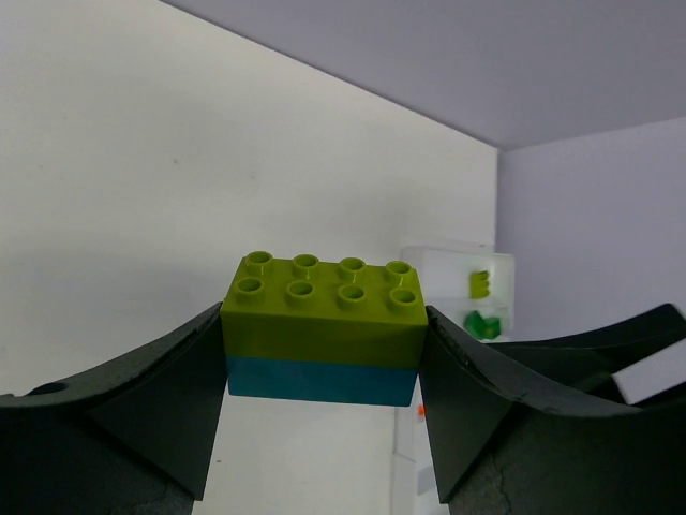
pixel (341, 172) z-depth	0.534 meters
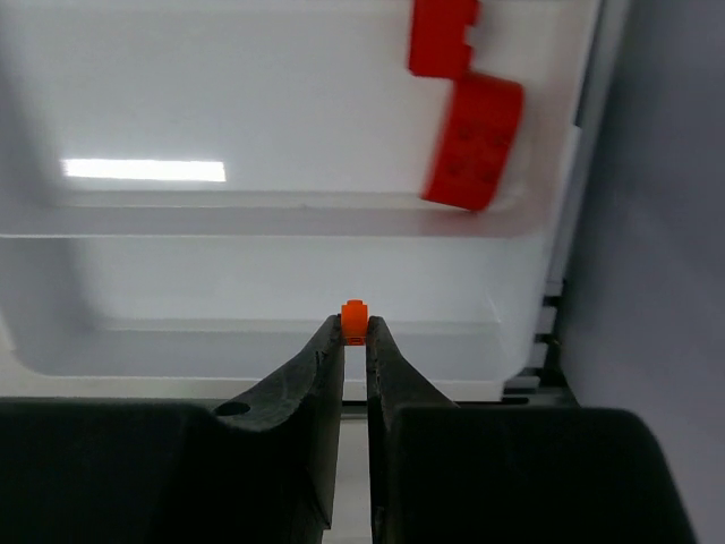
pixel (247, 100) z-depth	0.206 meters
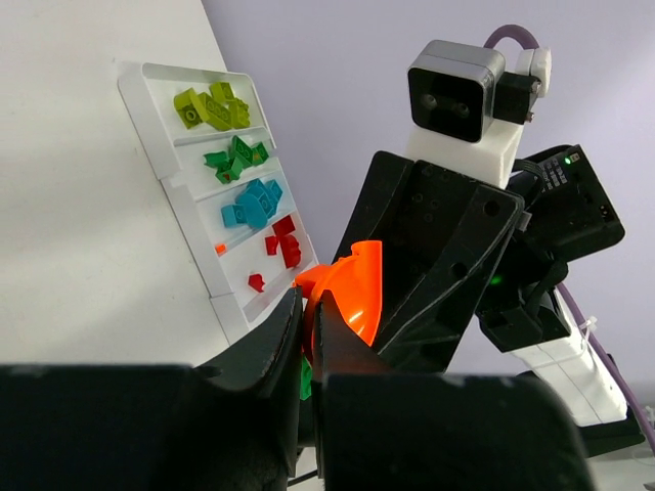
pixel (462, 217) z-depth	0.189 meters
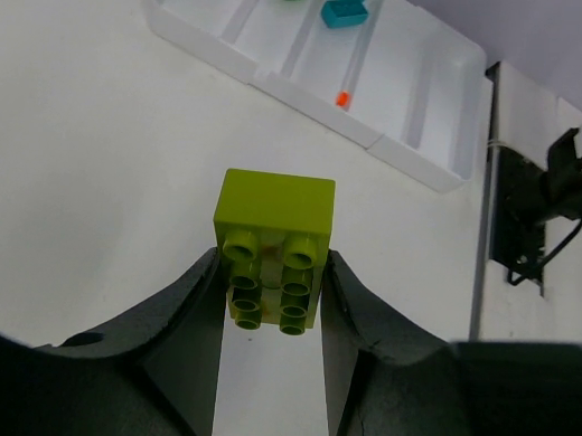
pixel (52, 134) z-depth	0.404 meters
